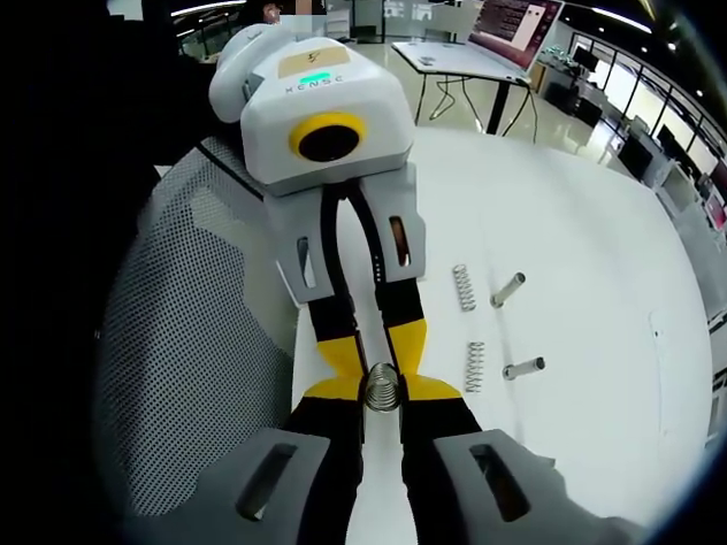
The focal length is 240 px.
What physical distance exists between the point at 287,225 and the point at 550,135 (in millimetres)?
3520

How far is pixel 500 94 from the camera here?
52.4 centimetres

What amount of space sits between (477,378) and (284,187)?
0.228 meters

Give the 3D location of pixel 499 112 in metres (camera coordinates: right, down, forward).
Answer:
(0.438, -0.525, 0.576)

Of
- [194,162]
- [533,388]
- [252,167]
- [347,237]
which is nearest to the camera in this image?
[252,167]

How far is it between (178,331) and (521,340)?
1.075 ft

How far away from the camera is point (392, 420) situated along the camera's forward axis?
192mm

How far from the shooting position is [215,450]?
0.454 ft

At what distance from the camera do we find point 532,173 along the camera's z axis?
0.364m

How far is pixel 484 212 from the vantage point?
0.312 metres

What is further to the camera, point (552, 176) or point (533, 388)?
point (552, 176)

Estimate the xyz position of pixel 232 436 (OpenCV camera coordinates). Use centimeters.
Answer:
(-12.2, 15.1, 16.3)

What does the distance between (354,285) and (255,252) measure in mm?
115

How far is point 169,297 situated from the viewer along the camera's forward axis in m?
0.148

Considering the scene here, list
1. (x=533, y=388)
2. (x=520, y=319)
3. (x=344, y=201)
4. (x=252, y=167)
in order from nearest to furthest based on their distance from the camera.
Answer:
(x=252, y=167) → (x=533, y=388) → (x=520, y=319) → (x=344, y=201)

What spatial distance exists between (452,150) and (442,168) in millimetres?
73

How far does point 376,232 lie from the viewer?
0.125 metres

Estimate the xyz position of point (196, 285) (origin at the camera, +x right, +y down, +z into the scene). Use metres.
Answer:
(-0.144, 0.012, 0.174)

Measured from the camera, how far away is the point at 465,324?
0.234 m

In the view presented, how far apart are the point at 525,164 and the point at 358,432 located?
52.2 cm

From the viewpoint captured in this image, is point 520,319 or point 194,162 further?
point 520,319

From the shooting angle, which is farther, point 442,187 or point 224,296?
point 442,187

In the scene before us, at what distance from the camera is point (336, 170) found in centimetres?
10.3
